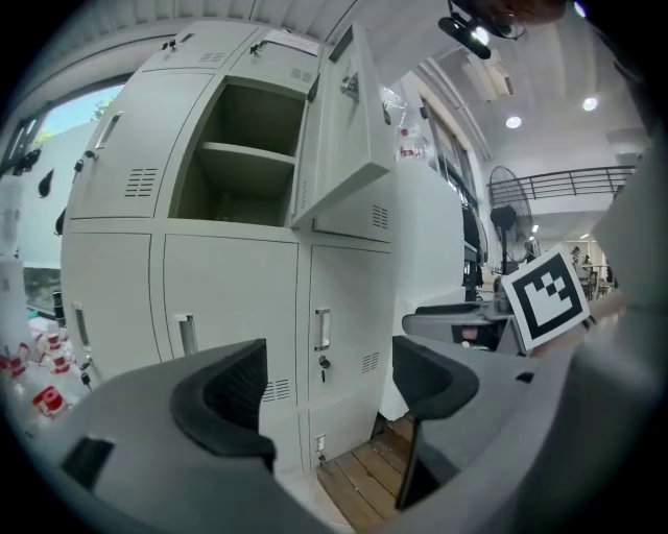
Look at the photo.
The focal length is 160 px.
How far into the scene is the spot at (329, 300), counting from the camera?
~367 mm
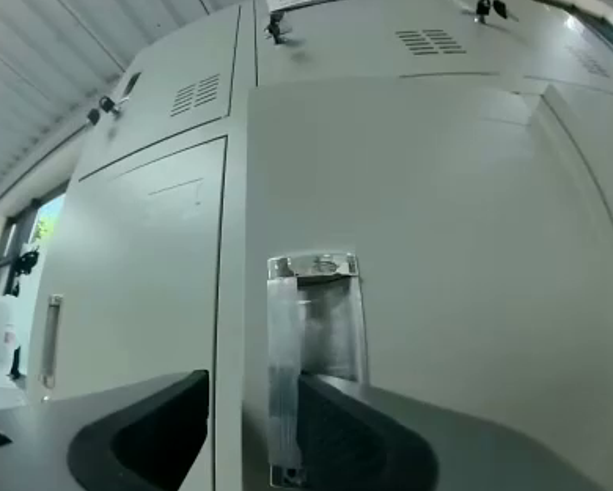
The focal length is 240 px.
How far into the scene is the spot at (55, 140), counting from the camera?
~1258 mm
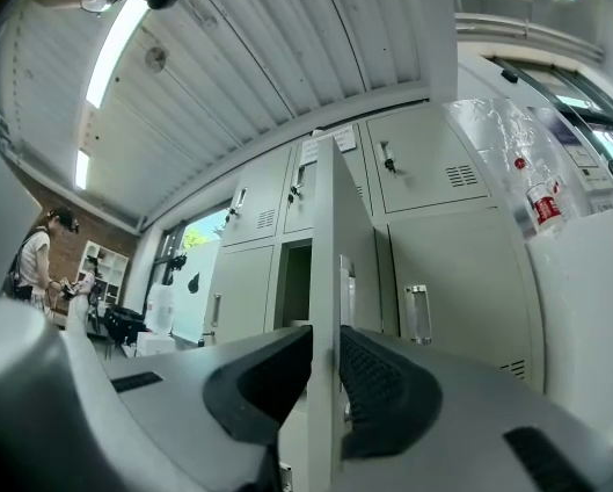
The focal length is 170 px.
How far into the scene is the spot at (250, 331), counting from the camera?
~452 mm
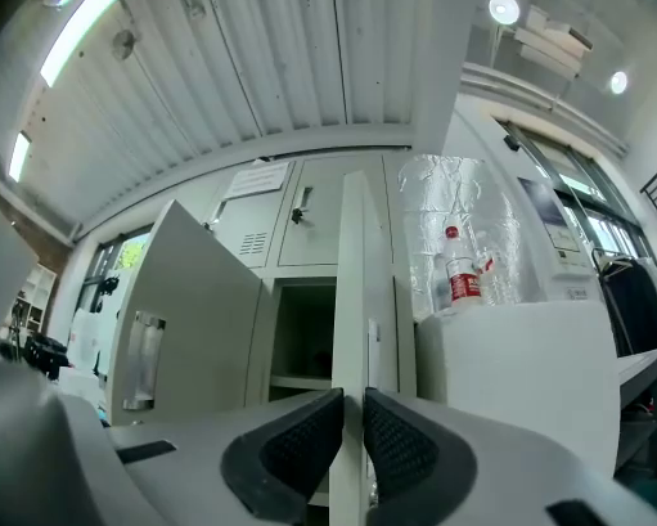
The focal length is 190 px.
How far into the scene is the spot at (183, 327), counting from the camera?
~231 mm
